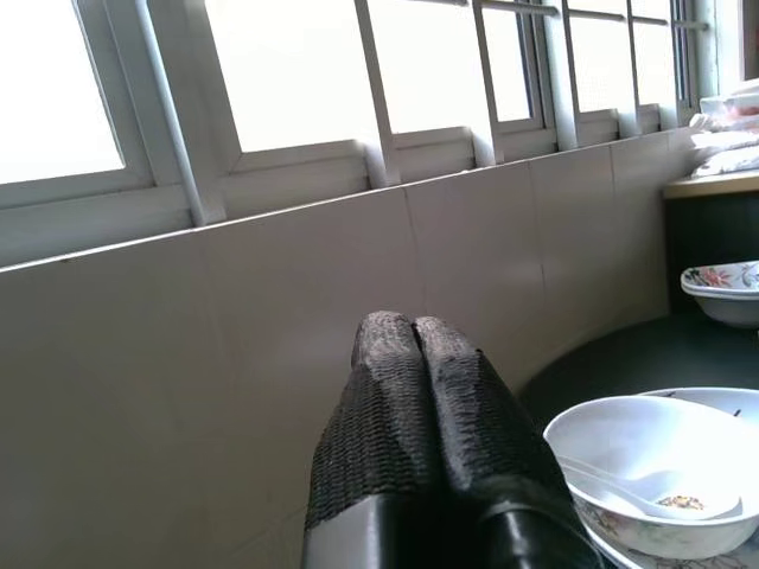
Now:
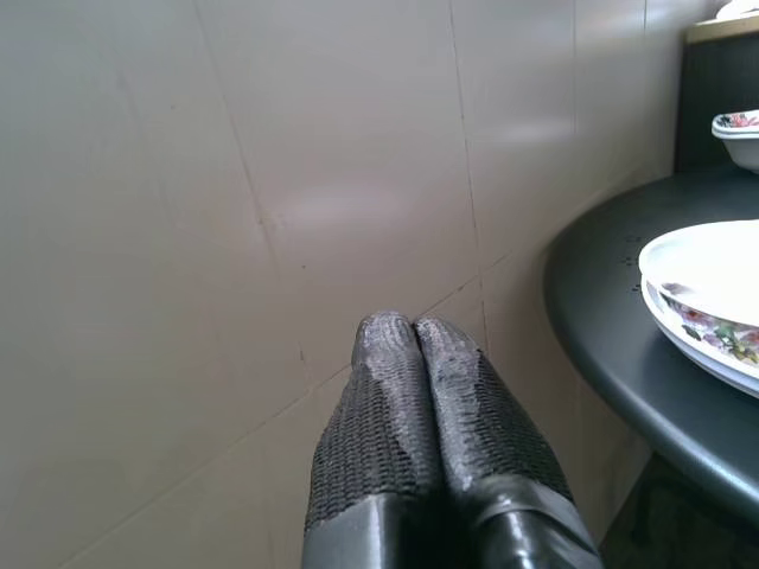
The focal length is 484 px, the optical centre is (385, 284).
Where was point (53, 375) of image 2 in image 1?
[76, 511]
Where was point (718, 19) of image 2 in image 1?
[691, 180]
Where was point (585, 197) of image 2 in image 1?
[560, 344]
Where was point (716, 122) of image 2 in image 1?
[685, 276]
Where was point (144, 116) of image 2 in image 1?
[160, 327]
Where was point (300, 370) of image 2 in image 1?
[269, 507]
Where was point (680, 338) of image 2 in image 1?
hidden
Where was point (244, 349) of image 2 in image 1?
[222, 490]
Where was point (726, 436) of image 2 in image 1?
out of view
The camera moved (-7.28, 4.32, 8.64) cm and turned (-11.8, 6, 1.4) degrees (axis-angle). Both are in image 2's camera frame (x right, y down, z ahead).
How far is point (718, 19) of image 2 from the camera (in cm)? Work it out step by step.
Same point in image 1: (691, 180)
Lens distortion: small
With the camera's turn undone = (691, 180) rotated by (11.8, -6, -1.4) degrees = (638, 72)
Shift in x = 638 - 718 = -80 px
Pixels from centre = 638 - 385 = 253 px
Depth = (focal length * move right - pixels from centre * move ahead) / shift = (484 * (-7.28) - 253 * 8.64) / (-80) = (-3523.52 - 2185.92) / (-80) = -5709.44 / (-80) = 71.4 cm
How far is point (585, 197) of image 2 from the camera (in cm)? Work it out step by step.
Same point in image 1: (560, 344)
Lens distortion: small
With the camera's turn undone = (560, 344) rotated by (11.8, -6, -1.4) degrees = (504, 240)
Shift in x = 504 - 585 = -81 px
Pixels from centre = 504 - 385 = 119 px
Depth = (focal length * move right - pixels from centre * move ahead) / shift = (484 * (-7.28) - 119 * 8.64) / (-81) = (-3523.52 - 1028.16) / (-81) = -4551.68 / (-81) = 56.2 cm
